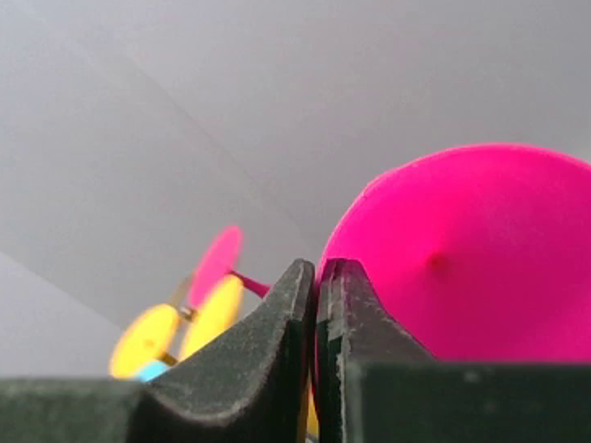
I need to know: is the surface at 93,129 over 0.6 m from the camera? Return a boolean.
True

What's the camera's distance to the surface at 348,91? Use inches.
Depth: 30.6 in.

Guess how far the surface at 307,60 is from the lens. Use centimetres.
Close to 76.1 cm.

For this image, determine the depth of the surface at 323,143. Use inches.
Close to 32.7 in.

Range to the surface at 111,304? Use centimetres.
Close to 109.9 cm.

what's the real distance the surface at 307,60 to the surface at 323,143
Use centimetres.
About 11.7 cm apart.

